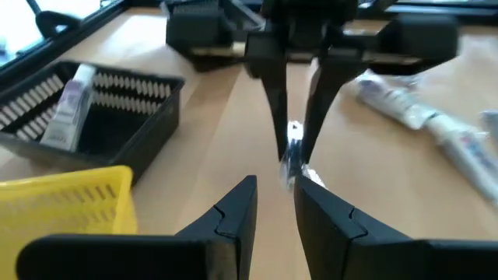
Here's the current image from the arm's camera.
<question>Does the black basket seen at (130,125) lie closer than 9 cm to the tips of the claw? Yes or no?</question>
<answer>no</answer>
<question>in gripper-cam coordinates, is the yellow basket seen at (75,202) an up move or a down move?</question>
<answer>down</answer>
<question>teleop check: sideways distance from claw to the yellow basket seen at (75,202)?</question>
<answer>left: 13.0 cm</answer>
<question>Left of the end effector or right of it, where's the white mini tube seen at (459,143)?</question>
<answer>right</answer>
<question>how far till the fingertips are even with the white mini tube seen at (459,143)</question>
<answer>12.0 cm</answer>
<question>How far is the yellow basket seen at (75,202) beyond where the jaws currently end, along the gripper axis?</question>
<answer>4.9 cm</answer>
